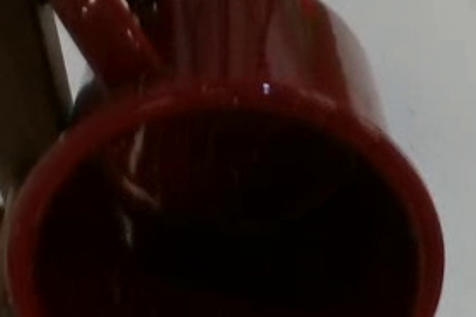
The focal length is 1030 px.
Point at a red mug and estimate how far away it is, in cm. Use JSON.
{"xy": [226, 193], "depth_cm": 31.3}
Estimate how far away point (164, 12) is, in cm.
25.1
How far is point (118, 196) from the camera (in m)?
0.30
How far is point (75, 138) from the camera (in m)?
0.22
